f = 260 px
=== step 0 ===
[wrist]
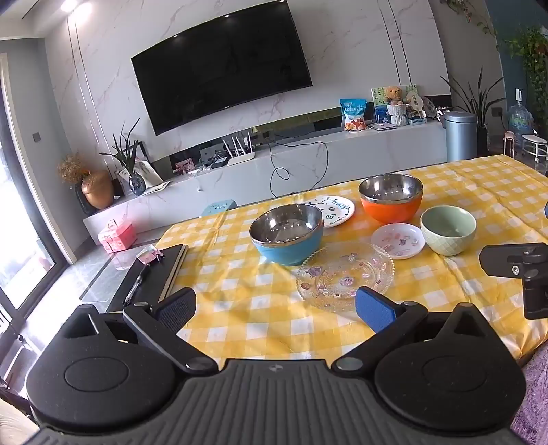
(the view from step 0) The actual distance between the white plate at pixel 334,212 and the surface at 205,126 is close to 1.50 meters.
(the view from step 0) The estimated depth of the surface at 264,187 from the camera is 1.65 meters.
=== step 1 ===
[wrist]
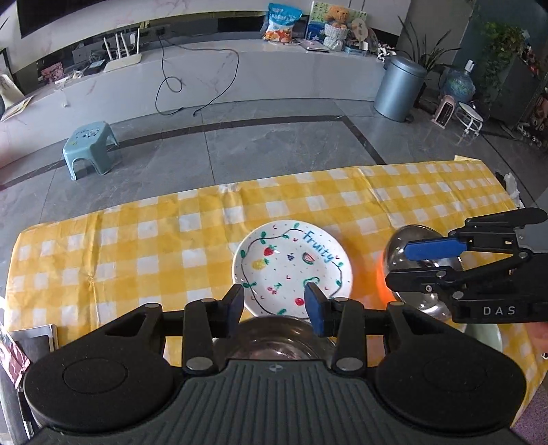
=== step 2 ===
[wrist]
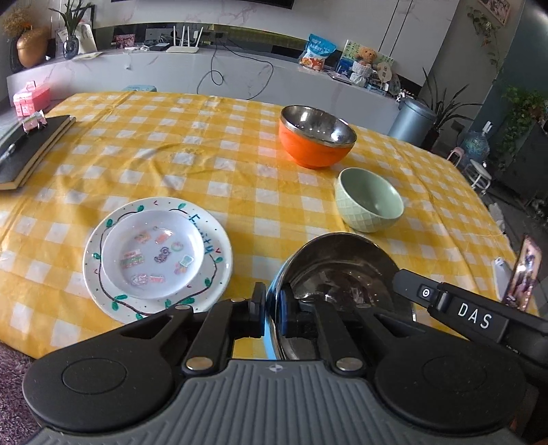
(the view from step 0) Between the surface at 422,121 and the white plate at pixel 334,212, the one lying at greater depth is the surface at 422,121.
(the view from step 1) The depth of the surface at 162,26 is 0.89 meters.
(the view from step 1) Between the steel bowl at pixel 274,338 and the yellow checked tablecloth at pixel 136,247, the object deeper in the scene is the yellow checked tablecloth.
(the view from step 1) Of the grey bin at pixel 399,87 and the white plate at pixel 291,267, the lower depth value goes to the white plate.
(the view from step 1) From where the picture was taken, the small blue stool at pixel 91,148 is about 0.74 meters away.
